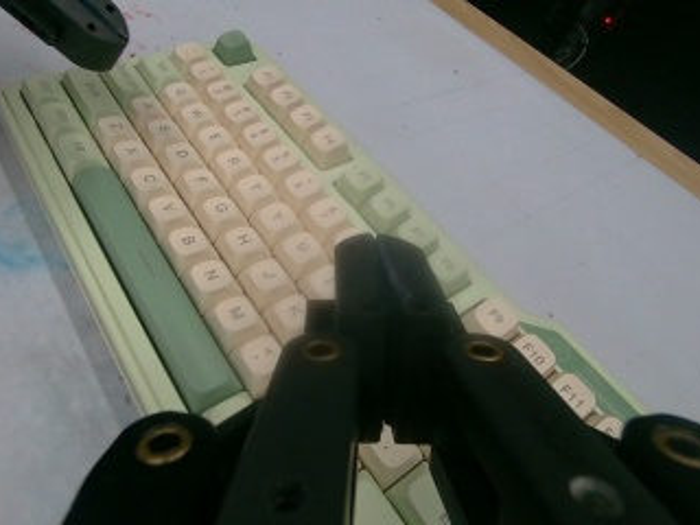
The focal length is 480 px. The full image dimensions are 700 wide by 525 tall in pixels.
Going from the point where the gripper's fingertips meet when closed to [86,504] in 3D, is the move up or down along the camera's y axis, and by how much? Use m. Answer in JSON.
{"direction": "down", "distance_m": 0.019}

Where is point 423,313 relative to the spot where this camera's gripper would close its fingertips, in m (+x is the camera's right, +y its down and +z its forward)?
(0.007, 0.002, -0.031)

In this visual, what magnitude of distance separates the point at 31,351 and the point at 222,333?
0.243 feet

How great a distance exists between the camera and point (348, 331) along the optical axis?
0.082 m

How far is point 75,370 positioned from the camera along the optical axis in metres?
0.171

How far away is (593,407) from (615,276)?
13.5 cm

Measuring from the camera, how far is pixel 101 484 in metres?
0.052

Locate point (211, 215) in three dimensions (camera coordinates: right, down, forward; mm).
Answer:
(-57, -19, 193)

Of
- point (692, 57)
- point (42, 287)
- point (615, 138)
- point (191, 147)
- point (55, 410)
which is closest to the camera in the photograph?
point (55, 410)

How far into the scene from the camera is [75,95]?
0.223 meters

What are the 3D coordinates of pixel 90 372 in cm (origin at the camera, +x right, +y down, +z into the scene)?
(-9.6, 4.1, 17.2)

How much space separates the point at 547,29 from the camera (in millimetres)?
1670

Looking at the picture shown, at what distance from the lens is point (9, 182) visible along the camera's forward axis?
216 mm

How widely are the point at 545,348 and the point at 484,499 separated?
12.7 centimetres

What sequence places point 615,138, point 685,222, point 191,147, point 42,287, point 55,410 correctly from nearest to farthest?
point 55,410, point 42,287, point 191,147, point 685,222, point 615,138

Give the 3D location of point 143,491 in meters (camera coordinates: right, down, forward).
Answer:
(-0.023, 0.025, 0.052)

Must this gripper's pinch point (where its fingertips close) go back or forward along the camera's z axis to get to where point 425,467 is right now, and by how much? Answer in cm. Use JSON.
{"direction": "forward", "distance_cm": 3.7}

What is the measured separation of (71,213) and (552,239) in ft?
0.826

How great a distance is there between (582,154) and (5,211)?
363 millimetres

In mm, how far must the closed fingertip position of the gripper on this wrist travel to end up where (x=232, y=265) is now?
89

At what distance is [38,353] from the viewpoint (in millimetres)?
172

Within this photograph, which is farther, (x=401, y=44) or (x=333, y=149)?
(x=401, y=44)

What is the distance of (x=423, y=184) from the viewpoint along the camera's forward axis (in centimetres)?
28.8

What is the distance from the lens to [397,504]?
0.472ft

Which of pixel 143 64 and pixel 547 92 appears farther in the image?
pixel 547 92

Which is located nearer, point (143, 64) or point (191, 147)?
point (191, 147)

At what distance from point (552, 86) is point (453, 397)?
0.450 metres
